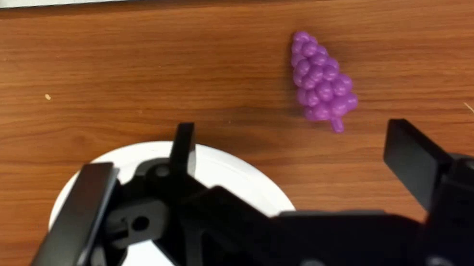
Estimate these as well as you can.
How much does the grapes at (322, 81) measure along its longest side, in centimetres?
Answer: 8.2 centimetres
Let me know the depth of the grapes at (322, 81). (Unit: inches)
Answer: 9.8 inches
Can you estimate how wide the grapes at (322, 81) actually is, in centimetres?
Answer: 3.5 centimetres
